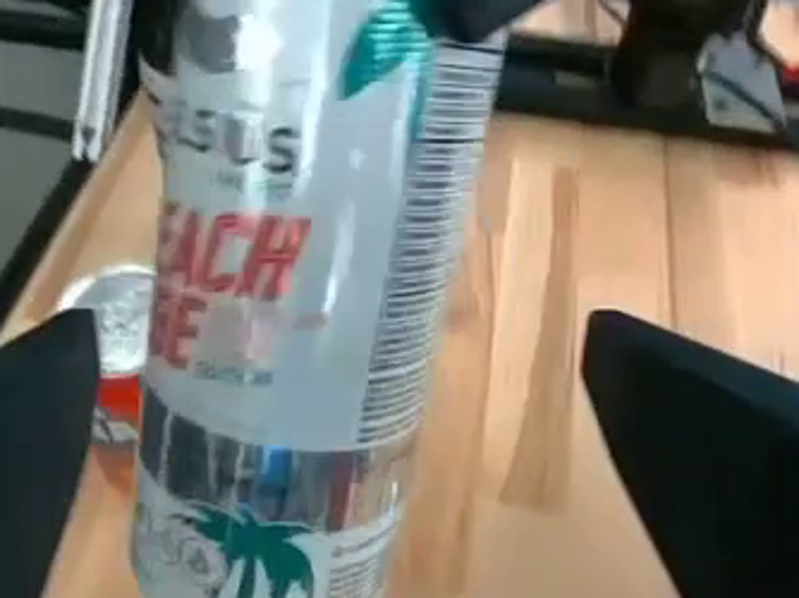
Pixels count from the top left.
Q1. Along the direction of approach, how far does the can at (113,293) lie ahead of the tips?
A1. 18.5 cm

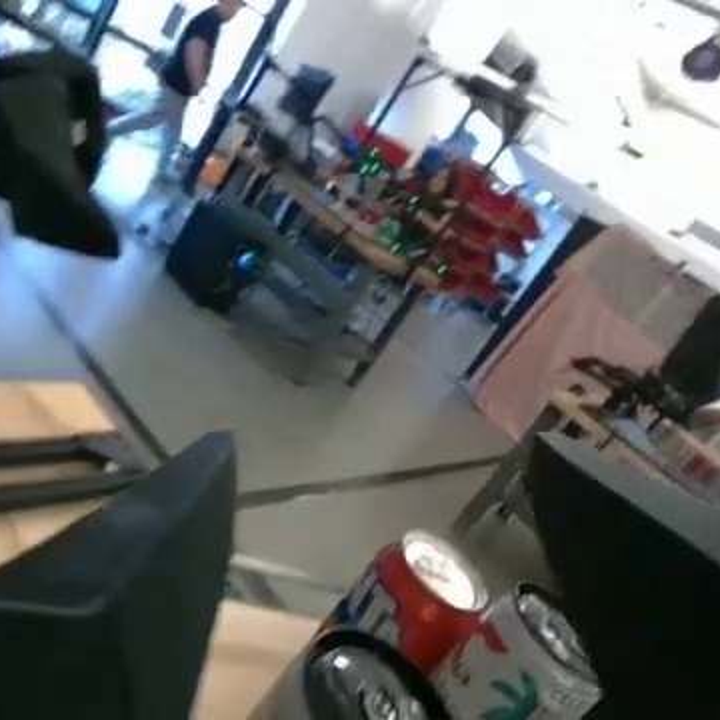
Q2. Along the direction of approach, how far does the can at (517,677) lie ahead of the tips?
A2. 11.3 cm

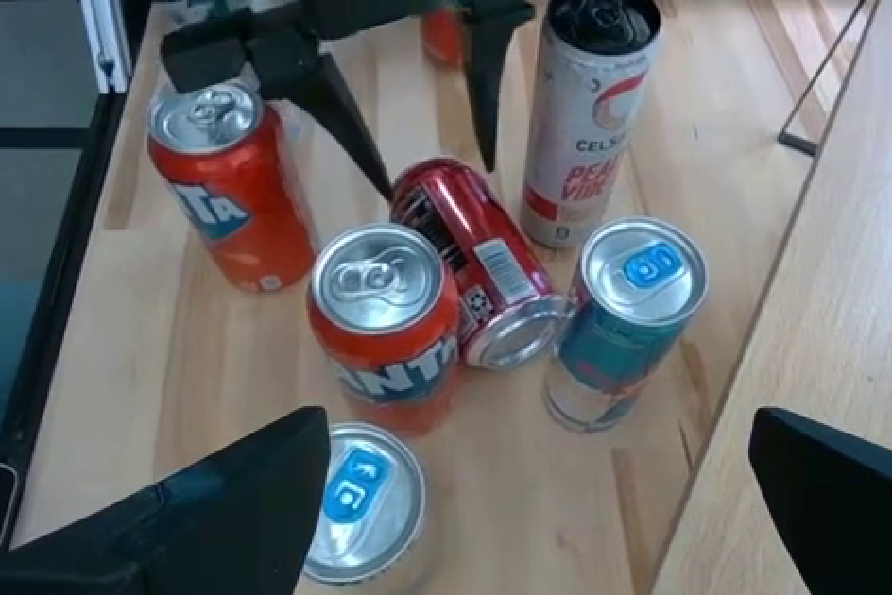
Q3. Along the direction of approach, how far does the white can at (600,44) lie ahead of the tips?
A3. 20.9 cm

